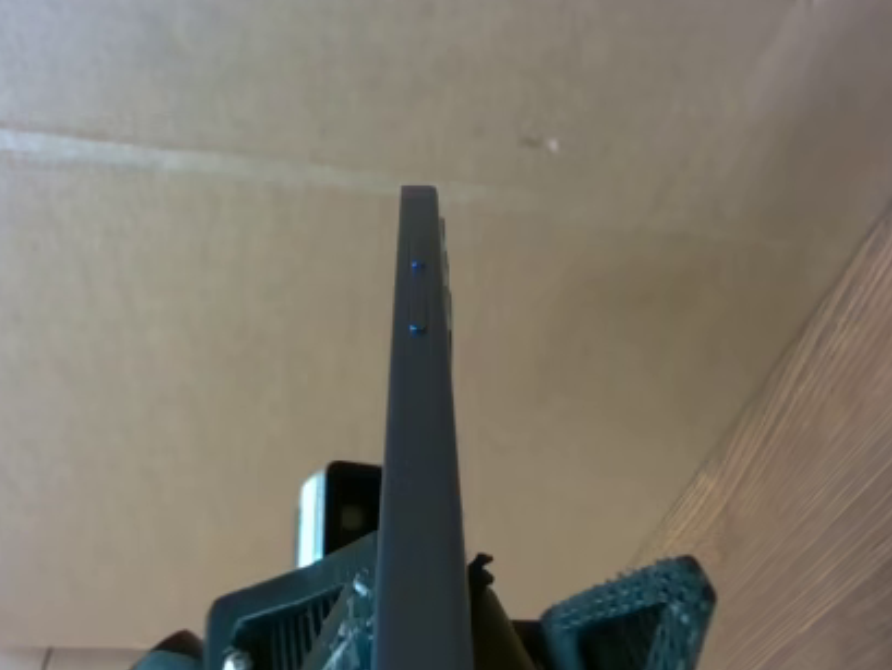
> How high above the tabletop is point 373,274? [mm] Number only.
312
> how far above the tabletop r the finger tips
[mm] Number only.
331
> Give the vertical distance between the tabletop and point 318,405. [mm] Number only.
343
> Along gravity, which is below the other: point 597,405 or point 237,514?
point 597,405
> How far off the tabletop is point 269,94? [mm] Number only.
377
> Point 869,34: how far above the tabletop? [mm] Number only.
71
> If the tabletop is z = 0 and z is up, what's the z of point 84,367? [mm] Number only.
511
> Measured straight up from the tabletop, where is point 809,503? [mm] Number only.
0
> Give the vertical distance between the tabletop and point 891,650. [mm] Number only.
0
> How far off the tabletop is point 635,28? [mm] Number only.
195
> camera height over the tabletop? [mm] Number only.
349
